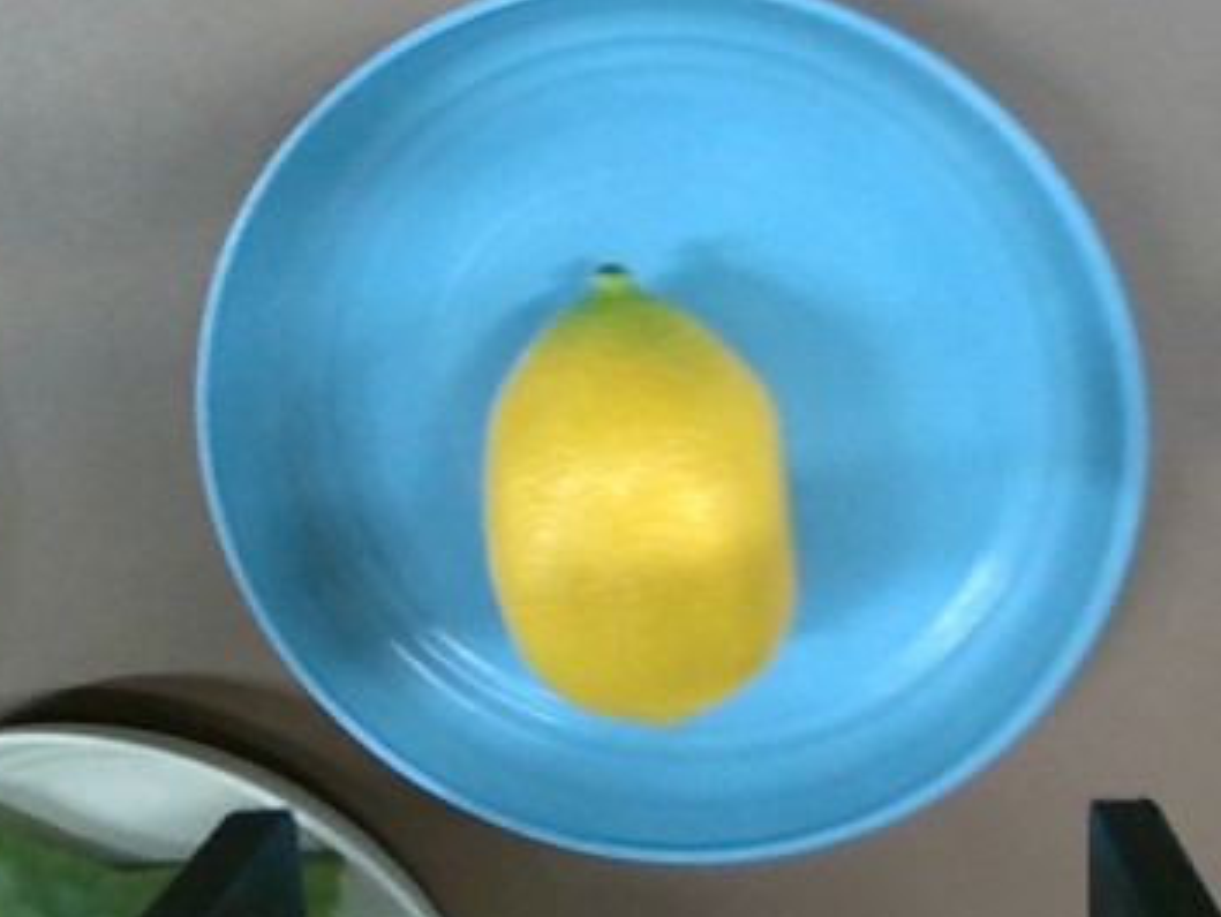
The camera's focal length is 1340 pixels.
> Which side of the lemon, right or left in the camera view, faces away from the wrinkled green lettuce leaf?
right
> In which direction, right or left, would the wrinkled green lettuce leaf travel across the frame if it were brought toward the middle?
right
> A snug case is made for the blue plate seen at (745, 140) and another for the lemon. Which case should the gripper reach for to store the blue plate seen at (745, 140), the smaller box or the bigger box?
the bigger box
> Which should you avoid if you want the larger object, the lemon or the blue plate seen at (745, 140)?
the lemon
